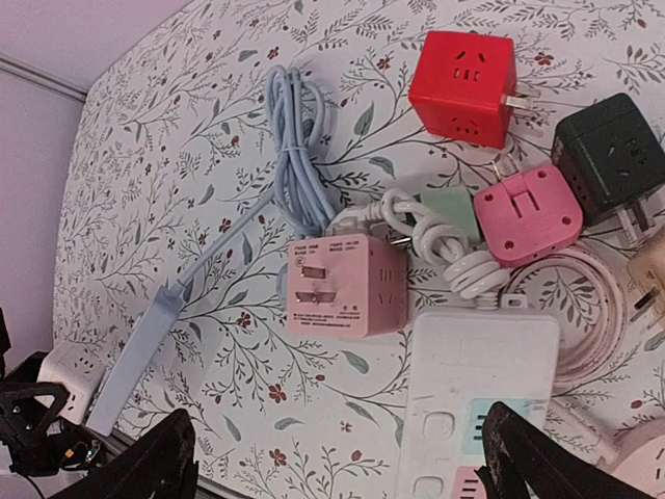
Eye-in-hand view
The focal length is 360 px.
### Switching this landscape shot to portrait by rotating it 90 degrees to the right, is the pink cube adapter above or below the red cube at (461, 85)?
above

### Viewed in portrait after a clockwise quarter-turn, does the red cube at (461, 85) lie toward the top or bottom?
bottom

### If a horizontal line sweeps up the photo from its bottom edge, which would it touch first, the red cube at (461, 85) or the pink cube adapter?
the pink cube adapter

